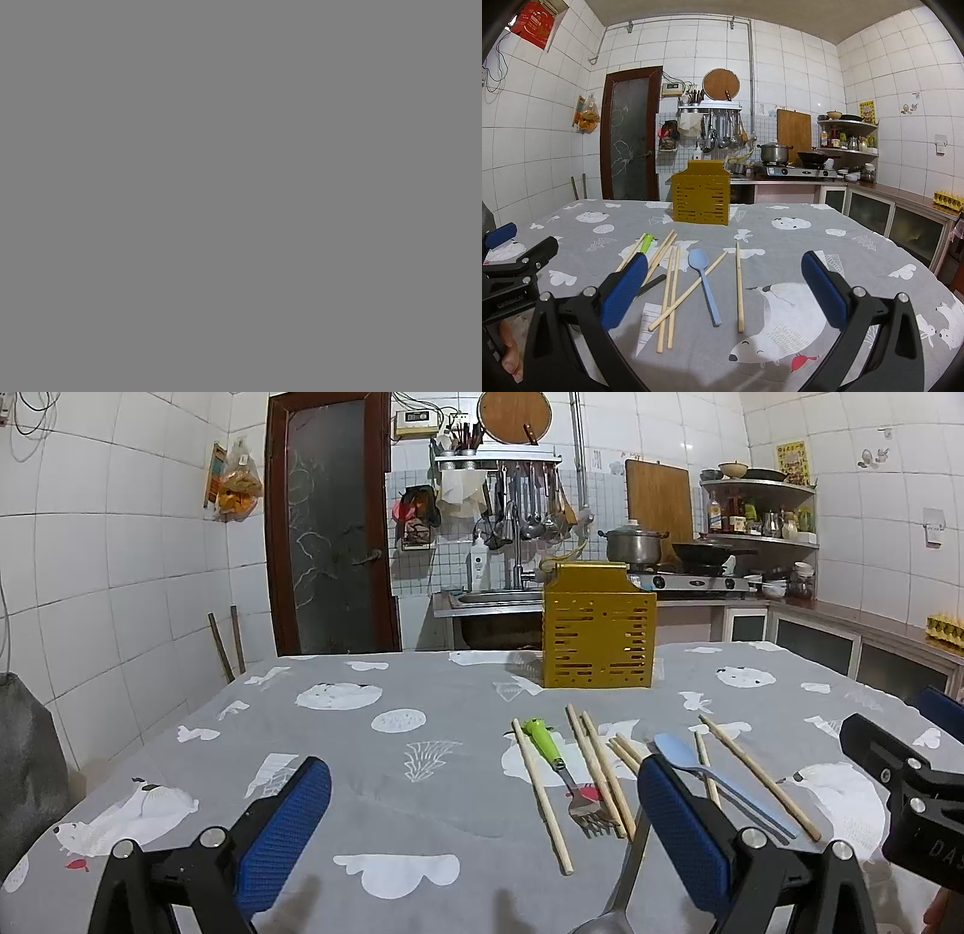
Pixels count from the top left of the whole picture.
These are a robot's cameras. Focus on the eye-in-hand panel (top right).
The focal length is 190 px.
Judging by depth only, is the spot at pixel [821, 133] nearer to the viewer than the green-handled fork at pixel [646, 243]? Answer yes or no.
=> no
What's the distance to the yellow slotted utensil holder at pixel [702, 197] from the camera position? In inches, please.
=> 18.8
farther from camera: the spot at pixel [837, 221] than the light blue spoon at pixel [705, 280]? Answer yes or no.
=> yes
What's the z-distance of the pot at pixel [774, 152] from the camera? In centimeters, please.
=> 144.1
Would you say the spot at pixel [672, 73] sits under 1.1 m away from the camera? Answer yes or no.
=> no
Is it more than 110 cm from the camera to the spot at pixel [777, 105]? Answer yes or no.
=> yes
